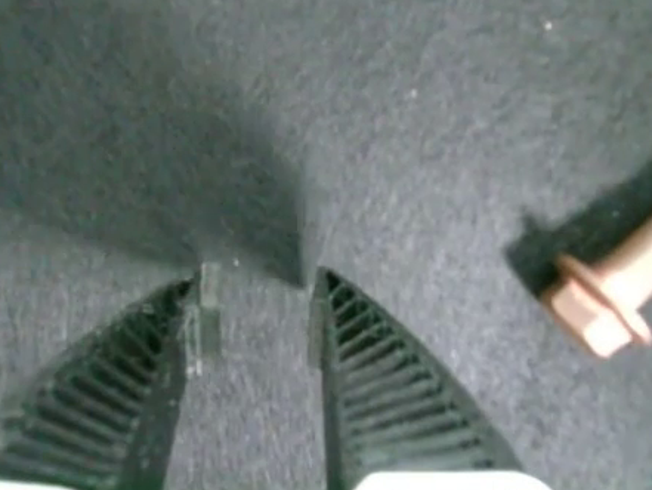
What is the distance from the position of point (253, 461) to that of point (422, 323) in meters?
0.05

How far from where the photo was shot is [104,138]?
12.3 cm

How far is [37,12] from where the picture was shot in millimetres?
116

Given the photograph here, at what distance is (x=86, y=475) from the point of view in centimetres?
8.0

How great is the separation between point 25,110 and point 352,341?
0.243 feet

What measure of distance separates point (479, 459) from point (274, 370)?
0.06m

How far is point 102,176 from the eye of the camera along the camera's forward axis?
125 millimetres

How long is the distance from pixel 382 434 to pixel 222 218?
0.06 meters

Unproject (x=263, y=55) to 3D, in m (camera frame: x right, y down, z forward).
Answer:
(-0.011, -0.035, 0.120)

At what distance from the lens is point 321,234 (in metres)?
0.13

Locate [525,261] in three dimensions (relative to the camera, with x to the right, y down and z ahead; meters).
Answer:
(0.038, 0.003, 0.134)

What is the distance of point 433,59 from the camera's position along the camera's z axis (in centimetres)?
12.2

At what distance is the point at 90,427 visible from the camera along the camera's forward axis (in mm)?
87

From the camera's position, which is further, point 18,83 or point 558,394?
point 558,394

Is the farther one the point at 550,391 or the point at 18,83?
the point at 550,391

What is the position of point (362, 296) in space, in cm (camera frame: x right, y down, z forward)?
(0.6, 0.9, 11.7)

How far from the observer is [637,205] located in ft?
0.43

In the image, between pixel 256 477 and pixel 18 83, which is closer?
pixel 18 83

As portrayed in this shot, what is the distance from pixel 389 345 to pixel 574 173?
5.1 centimetres

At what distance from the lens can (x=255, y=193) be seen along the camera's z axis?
0.13 m

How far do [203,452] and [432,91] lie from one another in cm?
8.7
